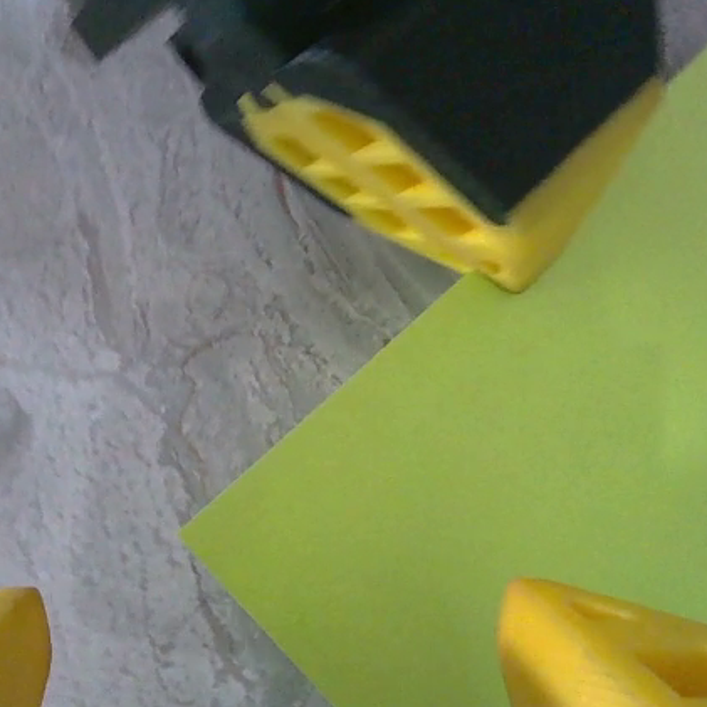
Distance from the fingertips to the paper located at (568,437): seven centimetres.
